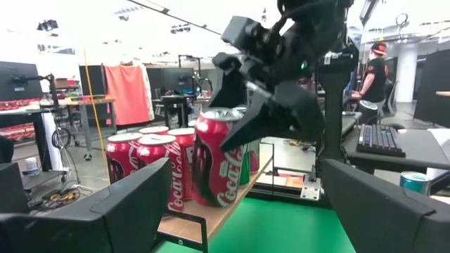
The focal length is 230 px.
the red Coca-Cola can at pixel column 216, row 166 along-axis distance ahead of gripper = 5.7 inches
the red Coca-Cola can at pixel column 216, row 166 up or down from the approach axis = down
